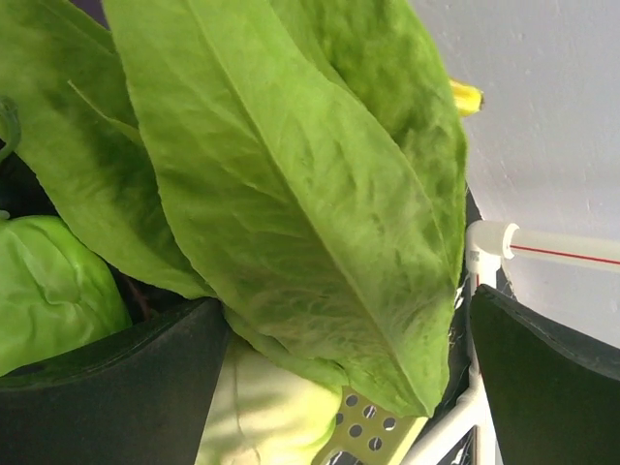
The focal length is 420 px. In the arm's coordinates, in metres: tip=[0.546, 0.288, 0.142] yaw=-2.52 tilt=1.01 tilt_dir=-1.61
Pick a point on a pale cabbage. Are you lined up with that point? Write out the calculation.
Pale cabbage: at (270, 409)
Where the gripper would land if it went straight down: (348, 290)
Offset right in the picture ≈ -0.019 m
Offset up in the picture ≈ -0.048 m
Picture right, in the arm's axes = (cos(yaw), sin(yaw)) = (cos(-2.52), sin(-2.52)) = (-0.813, -0.582)
Picture up, in the arm's axes = (-sin(yaw), cos(yaw)) = (0.582, -0.813)
Move = offset right * picture right + offset up * picture up = -0.019 * (-0.813, -0.582) + (-0.048) * (0.582, -0.813) = (-0.012, 0.050) m
Goal = tip + move = (0.546, 0.288) + (-0.012, 0.050) = (0.534, 0.338) m
Distance to move = sqrt((-0.012)^2 + 0.050^2) = 0.051 m
Lined up (within 0.02 m)? 0.051 >= 0.02, so no
